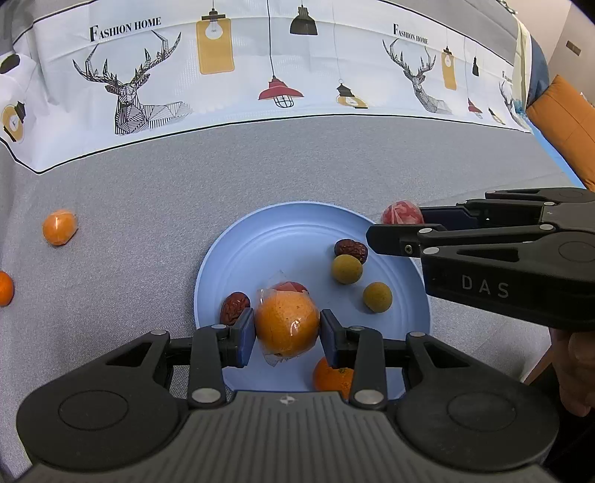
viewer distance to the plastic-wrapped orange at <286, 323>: 13.0 cm
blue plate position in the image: <275, 245>
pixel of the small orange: <331, 375>
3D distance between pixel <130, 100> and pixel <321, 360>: 45.1 cm
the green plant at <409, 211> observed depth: not in view
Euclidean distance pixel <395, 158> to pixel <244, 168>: 22.7 cm
